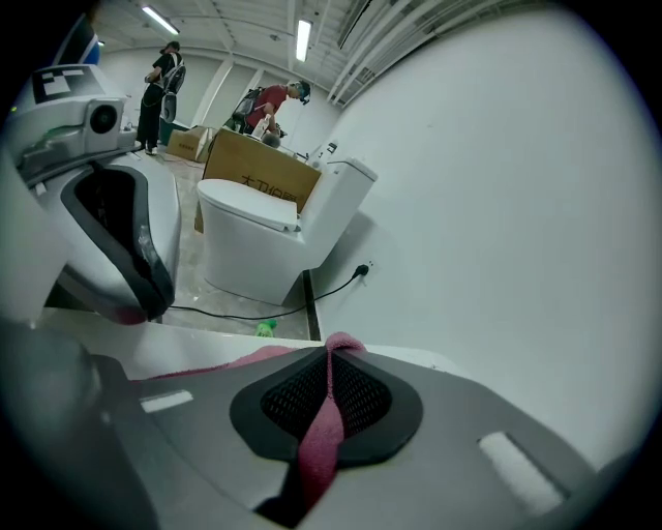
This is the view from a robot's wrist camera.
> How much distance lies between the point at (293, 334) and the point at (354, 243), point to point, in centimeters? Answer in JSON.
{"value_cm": 50}
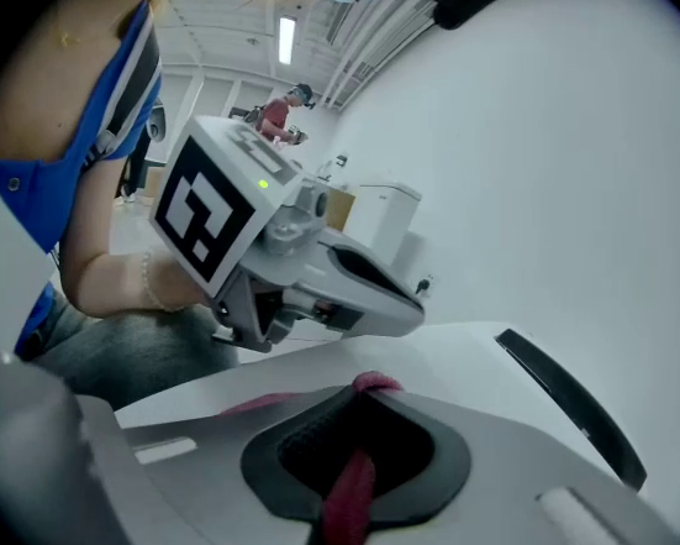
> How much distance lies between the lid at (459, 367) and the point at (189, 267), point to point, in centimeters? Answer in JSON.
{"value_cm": 24}
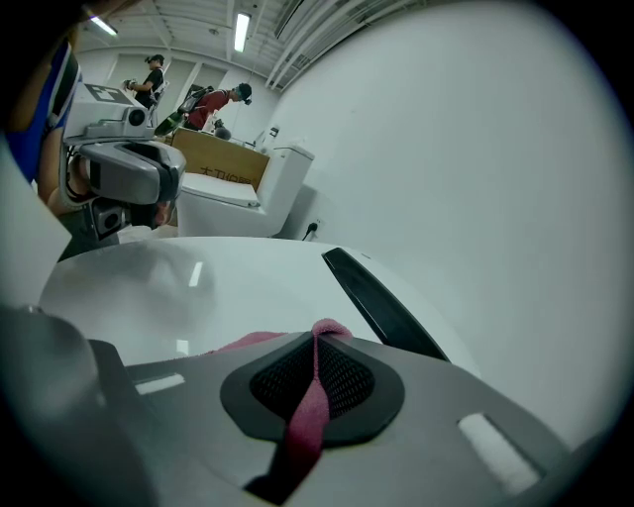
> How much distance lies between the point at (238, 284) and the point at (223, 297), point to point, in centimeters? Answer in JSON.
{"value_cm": 2}
